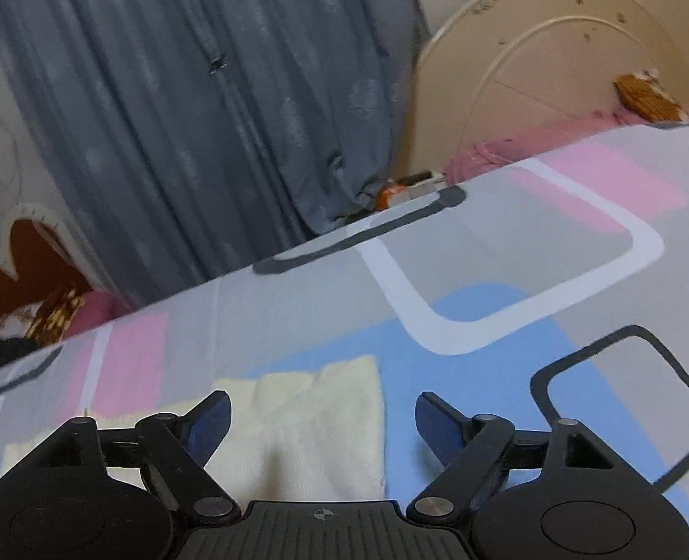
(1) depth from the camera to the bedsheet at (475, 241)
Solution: approximately 32.0cm
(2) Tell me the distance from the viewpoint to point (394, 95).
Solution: approximately 100.9cm
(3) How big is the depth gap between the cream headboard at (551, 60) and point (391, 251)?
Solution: approximately 72.4cm
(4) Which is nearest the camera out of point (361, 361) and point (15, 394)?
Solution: point (361, 361)
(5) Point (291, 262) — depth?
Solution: approximately 38.5cm
